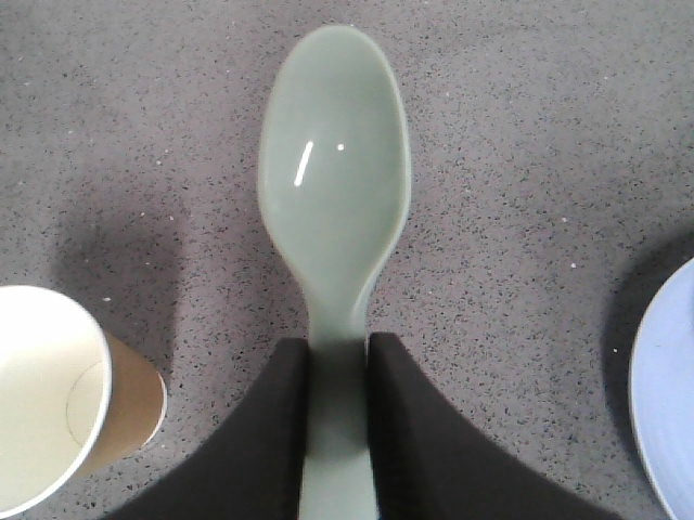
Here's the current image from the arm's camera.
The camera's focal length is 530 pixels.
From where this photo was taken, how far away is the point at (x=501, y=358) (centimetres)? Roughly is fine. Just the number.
35
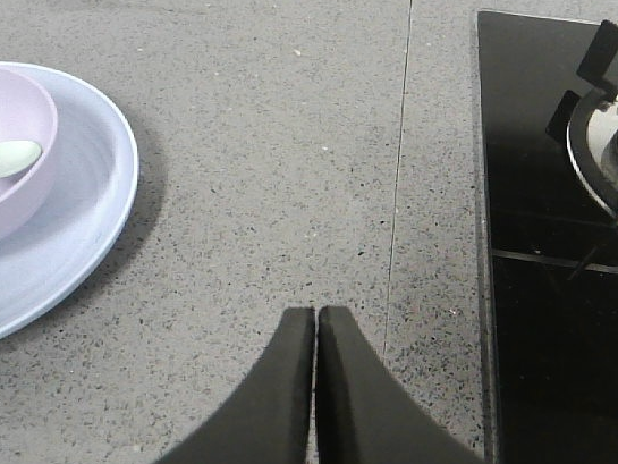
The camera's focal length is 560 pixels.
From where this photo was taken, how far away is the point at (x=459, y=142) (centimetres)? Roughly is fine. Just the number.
41
